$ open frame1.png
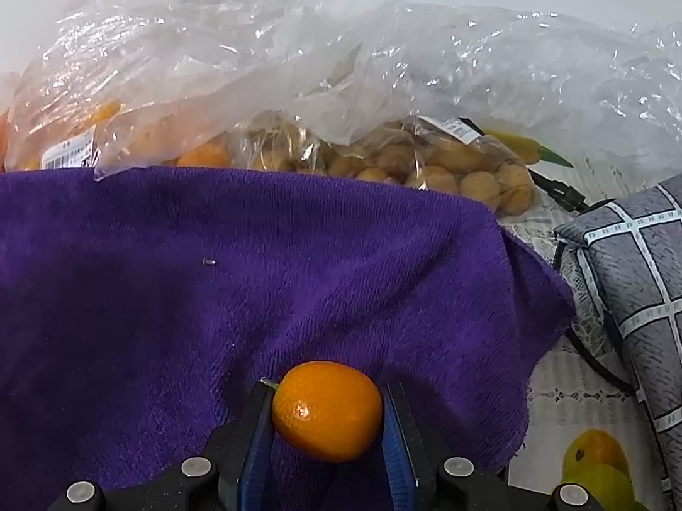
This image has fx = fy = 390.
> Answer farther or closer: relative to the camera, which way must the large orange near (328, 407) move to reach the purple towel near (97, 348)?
farther
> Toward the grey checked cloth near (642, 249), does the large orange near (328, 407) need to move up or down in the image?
up
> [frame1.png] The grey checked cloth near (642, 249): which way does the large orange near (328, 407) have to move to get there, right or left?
right
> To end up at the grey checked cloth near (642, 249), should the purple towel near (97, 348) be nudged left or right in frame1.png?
right
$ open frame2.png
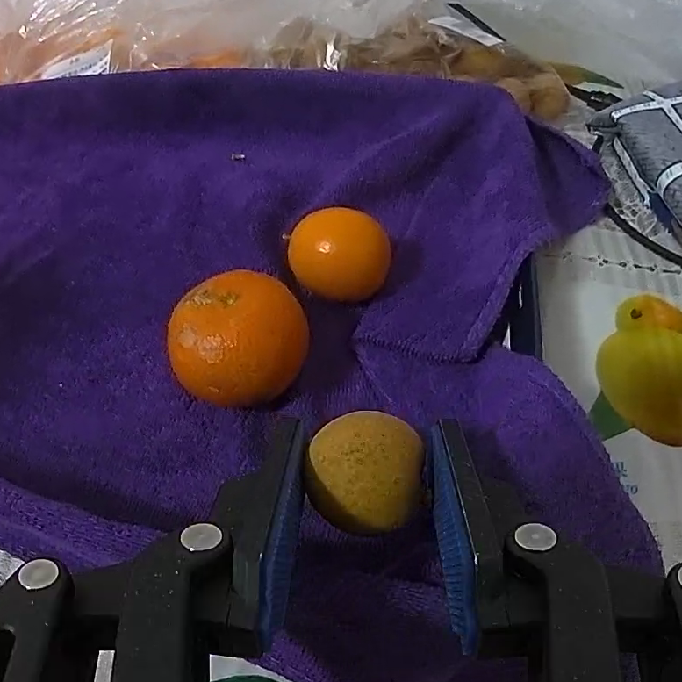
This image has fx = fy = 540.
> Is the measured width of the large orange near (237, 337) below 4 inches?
yes
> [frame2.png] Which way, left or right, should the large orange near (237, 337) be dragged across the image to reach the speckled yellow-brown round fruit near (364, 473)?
right
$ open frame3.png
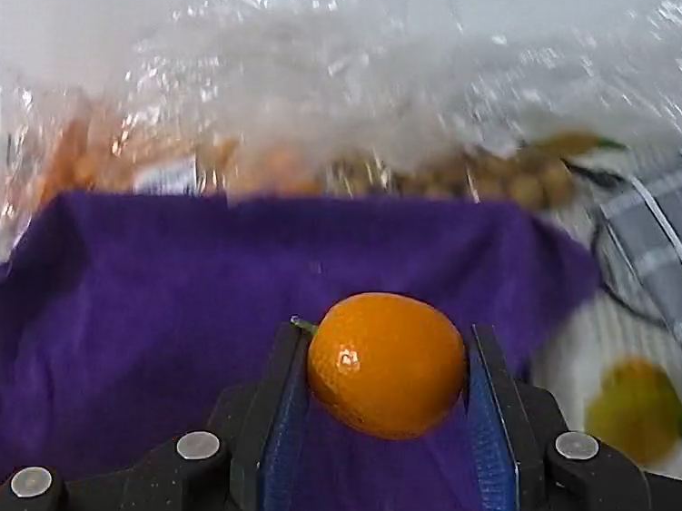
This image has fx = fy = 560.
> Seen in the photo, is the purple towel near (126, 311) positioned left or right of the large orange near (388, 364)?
left
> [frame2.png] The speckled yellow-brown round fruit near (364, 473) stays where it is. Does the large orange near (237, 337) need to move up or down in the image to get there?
down
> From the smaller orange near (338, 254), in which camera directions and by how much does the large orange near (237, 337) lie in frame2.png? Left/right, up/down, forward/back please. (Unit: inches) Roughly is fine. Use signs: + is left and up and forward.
(1, -1, -1)
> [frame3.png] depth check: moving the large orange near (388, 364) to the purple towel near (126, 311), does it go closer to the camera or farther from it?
farther
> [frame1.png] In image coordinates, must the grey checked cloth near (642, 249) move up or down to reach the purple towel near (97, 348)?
down
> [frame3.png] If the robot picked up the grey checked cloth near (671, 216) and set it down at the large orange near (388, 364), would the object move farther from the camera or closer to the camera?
closer
